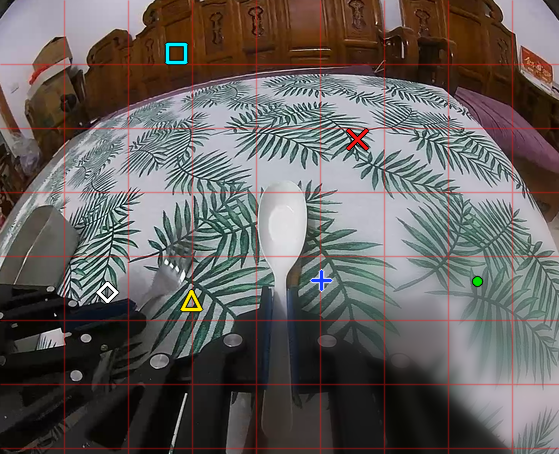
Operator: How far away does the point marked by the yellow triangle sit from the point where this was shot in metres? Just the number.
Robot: 0.148
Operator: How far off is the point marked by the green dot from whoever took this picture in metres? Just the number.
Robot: 0.121
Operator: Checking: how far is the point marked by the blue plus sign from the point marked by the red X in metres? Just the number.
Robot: 0.178
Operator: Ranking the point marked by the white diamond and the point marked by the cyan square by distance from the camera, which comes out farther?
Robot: point marked by the cyan square
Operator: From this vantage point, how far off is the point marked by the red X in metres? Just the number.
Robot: 0.246
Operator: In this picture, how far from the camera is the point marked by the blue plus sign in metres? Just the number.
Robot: 0.145
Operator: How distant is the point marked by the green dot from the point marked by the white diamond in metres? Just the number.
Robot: 0.295
